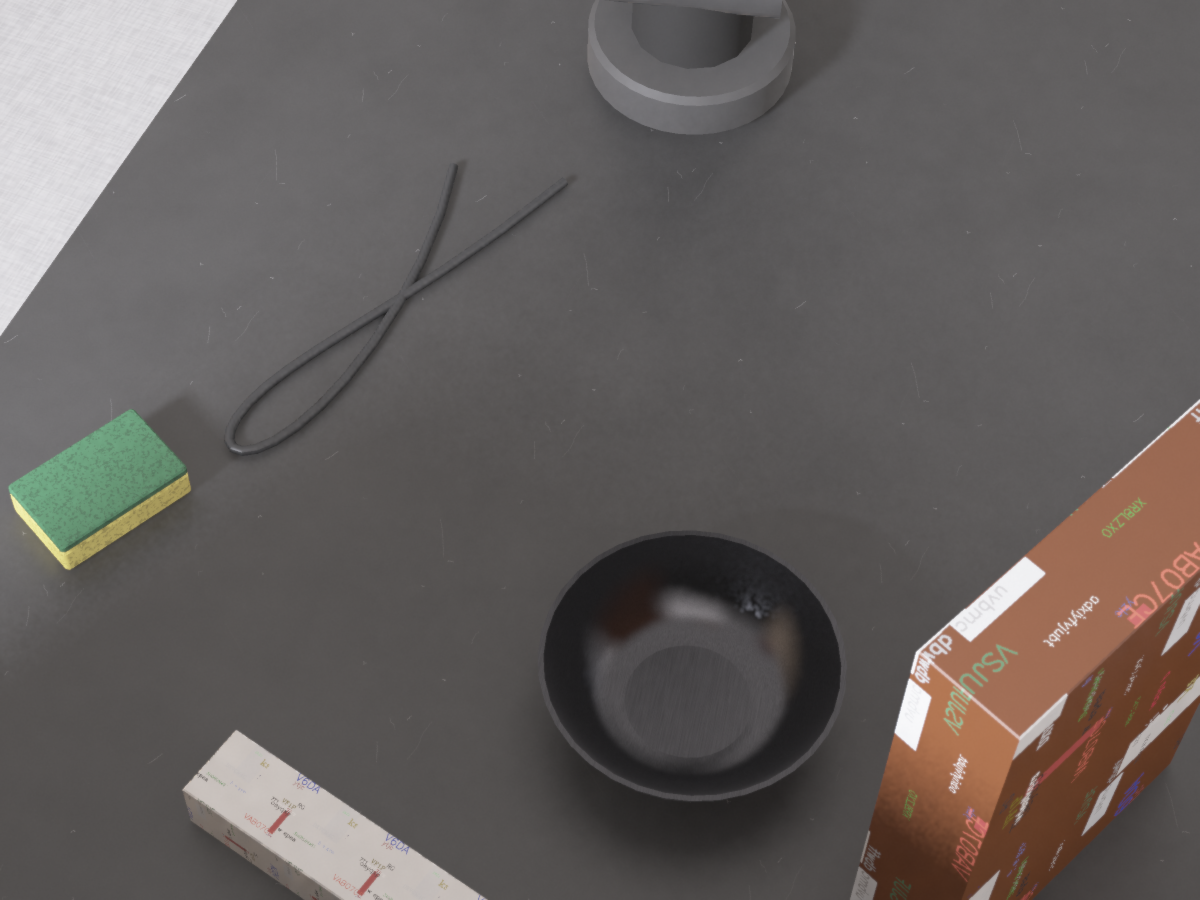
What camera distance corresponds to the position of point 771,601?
50.97 inches

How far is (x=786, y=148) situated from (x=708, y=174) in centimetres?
5.6

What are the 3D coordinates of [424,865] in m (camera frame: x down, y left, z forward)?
(0.209, 0.088, 1.190)

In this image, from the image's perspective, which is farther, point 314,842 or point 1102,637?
point 314,842

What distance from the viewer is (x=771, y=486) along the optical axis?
4.496 feet

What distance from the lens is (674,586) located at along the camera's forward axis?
4.284 ft

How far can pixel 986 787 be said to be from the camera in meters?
1.00

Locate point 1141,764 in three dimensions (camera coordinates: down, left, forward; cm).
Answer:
(16.1, -27.7, 120.7)

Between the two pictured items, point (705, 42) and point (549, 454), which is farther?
point (705, 42)

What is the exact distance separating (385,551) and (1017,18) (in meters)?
0.59

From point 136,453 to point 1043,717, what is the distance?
59.7 centimetres

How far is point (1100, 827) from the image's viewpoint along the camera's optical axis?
1.24 m

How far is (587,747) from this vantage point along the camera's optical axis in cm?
123.8

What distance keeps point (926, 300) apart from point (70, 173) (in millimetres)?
1397

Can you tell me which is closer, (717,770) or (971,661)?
(971,661)

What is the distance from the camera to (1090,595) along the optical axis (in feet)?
3.25

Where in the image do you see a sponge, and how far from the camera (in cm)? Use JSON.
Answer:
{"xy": [100, 488], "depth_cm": 132.9}

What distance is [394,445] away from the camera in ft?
4.53
